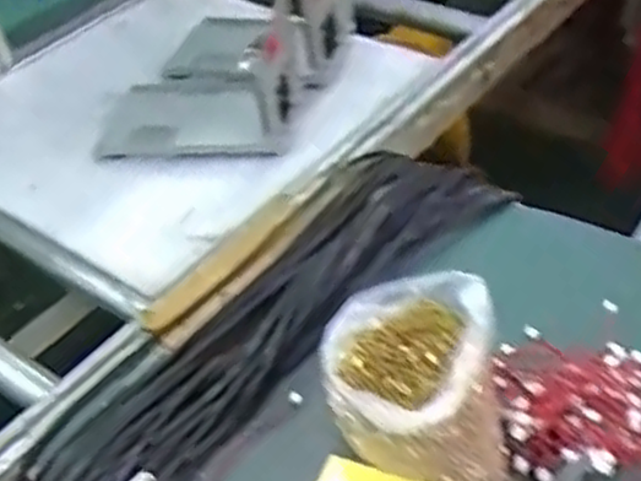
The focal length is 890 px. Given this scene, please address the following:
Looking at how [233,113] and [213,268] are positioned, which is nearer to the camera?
[213,268]

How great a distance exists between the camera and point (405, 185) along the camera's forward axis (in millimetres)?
1076

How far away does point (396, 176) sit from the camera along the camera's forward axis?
112.9 centimetres

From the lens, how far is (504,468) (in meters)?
0.786

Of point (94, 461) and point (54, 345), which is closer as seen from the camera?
point (94, 461)

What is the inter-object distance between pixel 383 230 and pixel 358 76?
0.457 metres

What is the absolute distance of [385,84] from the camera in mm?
1472

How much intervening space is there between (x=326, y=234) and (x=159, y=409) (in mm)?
295

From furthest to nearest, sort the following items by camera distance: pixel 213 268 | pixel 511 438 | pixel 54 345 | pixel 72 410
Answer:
pixel 54 345 → pixel 213 268 → pixel 72 410 → pixel 511 438

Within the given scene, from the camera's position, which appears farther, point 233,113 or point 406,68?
point 406,68

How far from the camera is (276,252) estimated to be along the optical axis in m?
1.063

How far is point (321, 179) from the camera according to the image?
1144 mm

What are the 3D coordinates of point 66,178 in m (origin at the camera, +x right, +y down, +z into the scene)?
(-0.349, -0.085, 1.250)

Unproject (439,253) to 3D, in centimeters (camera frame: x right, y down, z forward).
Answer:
(14.1, 1.5, 105.5)

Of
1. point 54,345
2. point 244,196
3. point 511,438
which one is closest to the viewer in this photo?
point 511,438

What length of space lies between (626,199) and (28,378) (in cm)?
143.5

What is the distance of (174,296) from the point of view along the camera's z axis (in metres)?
1.022

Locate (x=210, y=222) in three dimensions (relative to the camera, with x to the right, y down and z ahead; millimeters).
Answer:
(-144, -23, 1174)

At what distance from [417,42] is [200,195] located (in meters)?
0.694

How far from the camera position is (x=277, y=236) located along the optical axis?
3.538ft

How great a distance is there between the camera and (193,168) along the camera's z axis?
3.917 ft

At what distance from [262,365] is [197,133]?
18.95 inches

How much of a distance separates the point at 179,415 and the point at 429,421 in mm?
278
